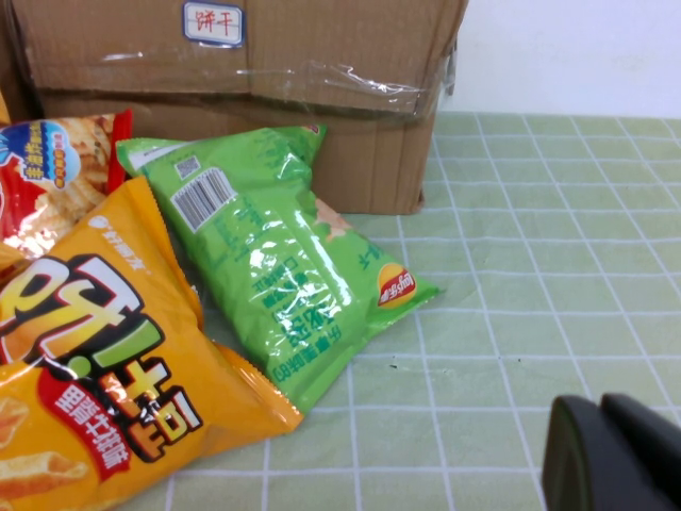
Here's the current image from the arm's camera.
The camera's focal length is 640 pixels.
**Question:** Need depth of the surface at <273, 280> from the camera.
**Answer:** I'd say 0.364 m.

**Question:** Estimate depth: the orange bag at <85, 352>.
**Answer:** About 0.291 m.

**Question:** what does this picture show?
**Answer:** a few bags of snacks lying on a tiled or checked surface in front of a cardboard box.

**Question:** Estimate the distance from the camera to the green bag at <278, 256>.
**Answer:** Close to 0.367 m.

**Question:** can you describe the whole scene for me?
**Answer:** several shiny snack bags, including an orange one, a green one and a red one, are grouped on the left side of a pale green surface with a white grid. a taped cardboard box with a handwritten label stands behind them against a white wall. a dark gripper pokes in at the bottom right, and most of the right side is empty.

**Question:** From where this photo was taken, how far away is the surface at <665, 262>?
**Answer:** It's roughly 0.488 m from the lens.

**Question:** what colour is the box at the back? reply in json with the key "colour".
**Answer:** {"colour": "brown"}

